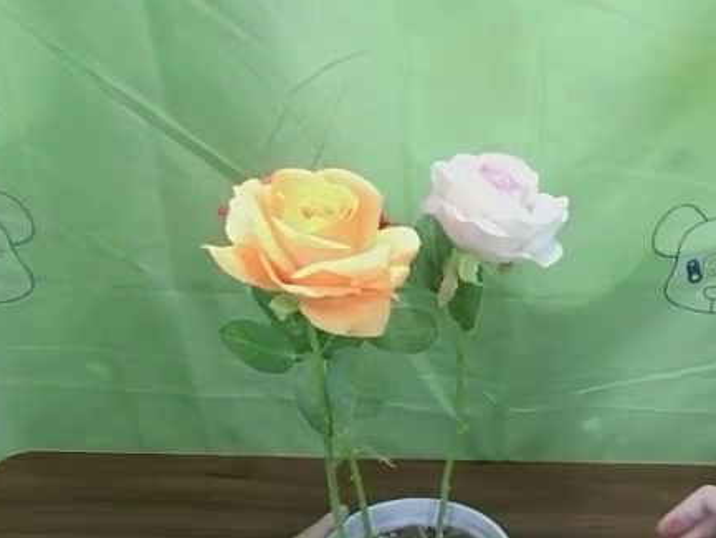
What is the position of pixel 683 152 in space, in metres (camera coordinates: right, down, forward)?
(0.238, -0.095, 0.553)

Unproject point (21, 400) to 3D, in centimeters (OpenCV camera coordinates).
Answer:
(-32.0, 14.2, 77.5)

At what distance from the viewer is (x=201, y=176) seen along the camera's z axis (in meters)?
0.633

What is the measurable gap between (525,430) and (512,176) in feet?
1.268

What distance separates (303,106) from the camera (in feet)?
1.933

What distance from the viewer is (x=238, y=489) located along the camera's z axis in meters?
0.739

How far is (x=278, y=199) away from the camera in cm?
34.9

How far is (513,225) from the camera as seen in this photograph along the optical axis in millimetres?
391

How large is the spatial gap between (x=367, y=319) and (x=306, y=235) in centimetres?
5.2

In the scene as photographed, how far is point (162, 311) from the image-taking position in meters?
0.697

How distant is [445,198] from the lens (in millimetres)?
406

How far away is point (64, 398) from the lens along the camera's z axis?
771 millimetres

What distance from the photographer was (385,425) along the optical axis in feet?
2.501

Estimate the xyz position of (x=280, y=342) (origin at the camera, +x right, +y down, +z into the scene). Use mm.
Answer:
(-42, 45, 425)
